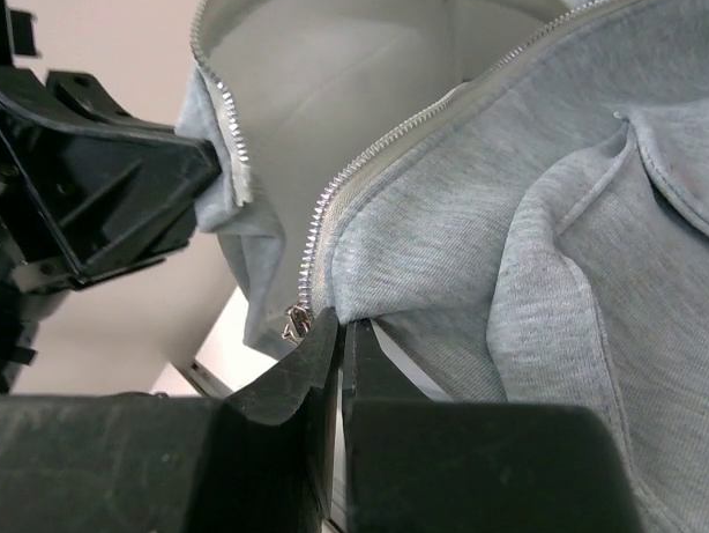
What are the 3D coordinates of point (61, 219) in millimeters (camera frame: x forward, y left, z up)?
(193, 124, 20)

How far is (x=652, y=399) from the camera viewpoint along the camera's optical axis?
0.147 m

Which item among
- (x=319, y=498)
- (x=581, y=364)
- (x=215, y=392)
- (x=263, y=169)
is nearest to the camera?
(x=319, y=498)

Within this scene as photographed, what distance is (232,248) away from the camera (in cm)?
19.1

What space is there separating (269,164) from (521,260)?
0.102 metres

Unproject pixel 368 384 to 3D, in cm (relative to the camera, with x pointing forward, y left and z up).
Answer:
(8.6, -0.3, -2.2)

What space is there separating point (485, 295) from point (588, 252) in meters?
0.044

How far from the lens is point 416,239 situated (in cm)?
14.4

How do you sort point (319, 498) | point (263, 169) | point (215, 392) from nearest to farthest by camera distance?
point (319, 498) < point (263, 169) < point (215, 392)

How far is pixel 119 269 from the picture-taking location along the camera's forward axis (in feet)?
0.639

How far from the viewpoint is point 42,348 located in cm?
58.5

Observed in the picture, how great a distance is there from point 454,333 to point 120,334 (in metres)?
0.613

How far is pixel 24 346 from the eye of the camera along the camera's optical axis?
27.9 centimetres

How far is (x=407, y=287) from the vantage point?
0.135m

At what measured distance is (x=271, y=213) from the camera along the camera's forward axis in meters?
0.171

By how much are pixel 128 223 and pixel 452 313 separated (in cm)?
13.6

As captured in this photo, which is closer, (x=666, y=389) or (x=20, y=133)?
(x=666, y=389)

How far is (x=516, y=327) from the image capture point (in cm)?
13.8

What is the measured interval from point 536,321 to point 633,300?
1.97 inches

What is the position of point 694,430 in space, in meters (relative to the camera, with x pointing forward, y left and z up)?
(0.144, -0.111, -0.053)

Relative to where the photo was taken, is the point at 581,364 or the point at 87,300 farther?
the point at 87,300

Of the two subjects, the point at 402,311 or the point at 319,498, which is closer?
the point at 319,498

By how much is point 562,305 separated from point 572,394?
2.6cm
